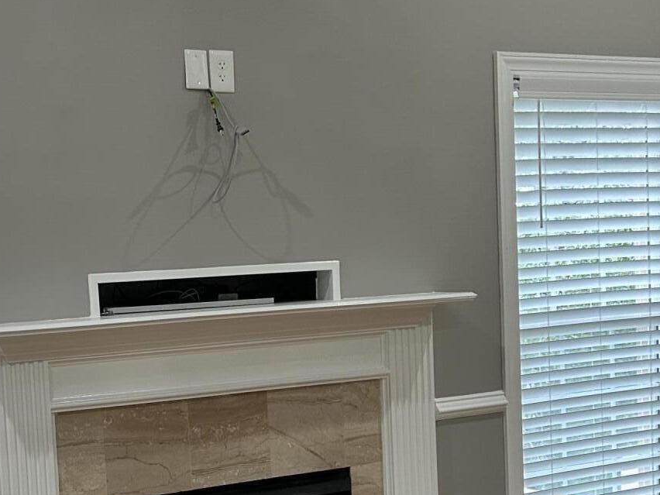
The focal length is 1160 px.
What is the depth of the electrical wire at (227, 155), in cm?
375.9
